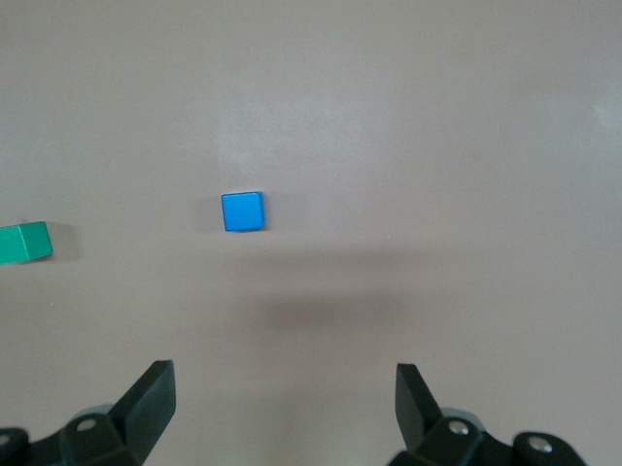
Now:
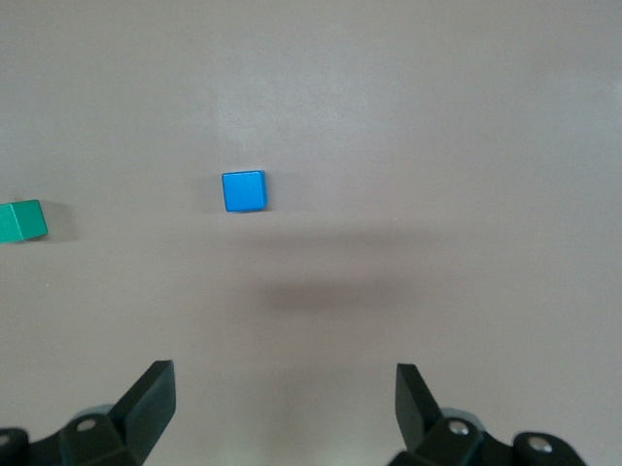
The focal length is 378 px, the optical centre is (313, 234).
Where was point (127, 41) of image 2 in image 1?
[133, 71]
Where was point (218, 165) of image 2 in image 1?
[217, 187]
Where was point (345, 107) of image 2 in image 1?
[339, 131]
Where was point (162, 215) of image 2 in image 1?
[164, 235]
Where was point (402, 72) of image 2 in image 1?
[393, 97]
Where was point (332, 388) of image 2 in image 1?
[330, 405]
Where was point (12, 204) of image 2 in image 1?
[19, 225]
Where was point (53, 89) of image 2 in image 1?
[62, 117]
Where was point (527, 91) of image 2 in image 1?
[511, 114]
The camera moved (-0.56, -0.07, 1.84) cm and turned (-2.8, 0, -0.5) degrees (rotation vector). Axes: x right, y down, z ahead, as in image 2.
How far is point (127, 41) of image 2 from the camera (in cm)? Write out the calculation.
Same point in image 1: (133, 71)
Lens distortion: small
With the camera's turn undone = (133, 71) rotated by (2.8, 0, 0.5) degrees = (130, 47)
Shift in y = 47 - 41 = 6 px, too small to triangulate
Depth ≈ 49.0 cm
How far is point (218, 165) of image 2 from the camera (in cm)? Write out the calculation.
Same point in image 1: (217, 187)
Lens distortion: small
With the camera's turn undone = (217, 187) rotated by (2.8, 0, 0.5) degrees = (217, 167)
Shift in y = 167 - 165 = 2 px, too small to triangulate
Depth ≈ 52.2 cm
